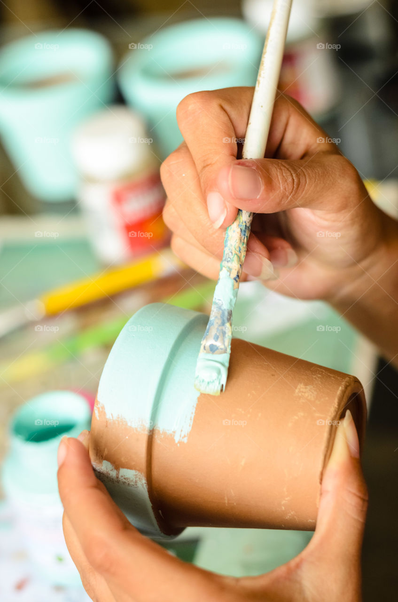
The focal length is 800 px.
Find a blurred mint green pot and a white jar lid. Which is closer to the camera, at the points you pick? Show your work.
Blurred mint green pot: pixel (186, 69), depth ~ 50.6 cm
White jar lid: pixel (111, 143), depth ~ 44.1 cm
Compare the depths: 44.1 < 50.6
Answer: white jar lid
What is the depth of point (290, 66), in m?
0.506
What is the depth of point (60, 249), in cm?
50.1
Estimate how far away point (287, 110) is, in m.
0.362
